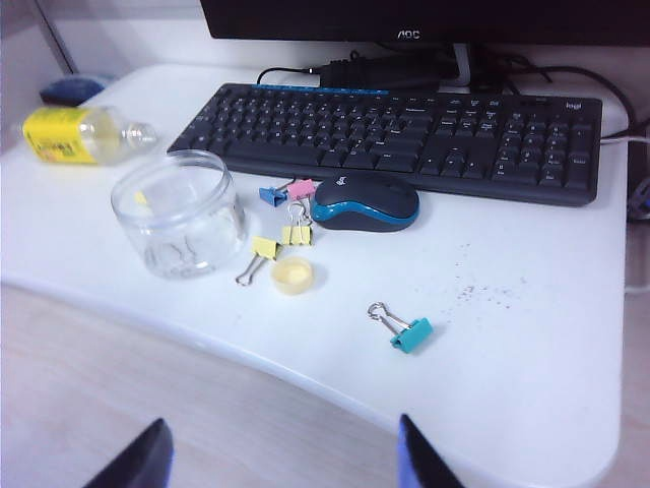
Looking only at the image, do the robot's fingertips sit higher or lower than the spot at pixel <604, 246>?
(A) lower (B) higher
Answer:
(A) lower
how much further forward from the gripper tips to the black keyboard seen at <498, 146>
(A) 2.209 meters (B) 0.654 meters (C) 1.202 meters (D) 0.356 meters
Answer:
(D) 0.356 meters
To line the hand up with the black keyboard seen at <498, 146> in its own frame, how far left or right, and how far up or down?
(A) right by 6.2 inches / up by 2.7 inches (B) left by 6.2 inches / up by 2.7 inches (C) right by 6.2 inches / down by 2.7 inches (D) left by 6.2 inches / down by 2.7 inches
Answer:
(C) right by 6.2 inches / down by 2.7 inches
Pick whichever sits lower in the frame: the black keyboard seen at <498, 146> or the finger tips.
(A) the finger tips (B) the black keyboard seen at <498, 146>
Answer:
(A) the finger tips
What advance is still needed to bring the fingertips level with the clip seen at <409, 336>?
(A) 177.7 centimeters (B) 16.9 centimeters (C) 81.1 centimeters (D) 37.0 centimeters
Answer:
(B) 16.9 centimeters
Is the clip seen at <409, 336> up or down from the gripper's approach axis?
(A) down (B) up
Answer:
(A) down
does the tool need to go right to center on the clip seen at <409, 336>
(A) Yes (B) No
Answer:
(A) Yes
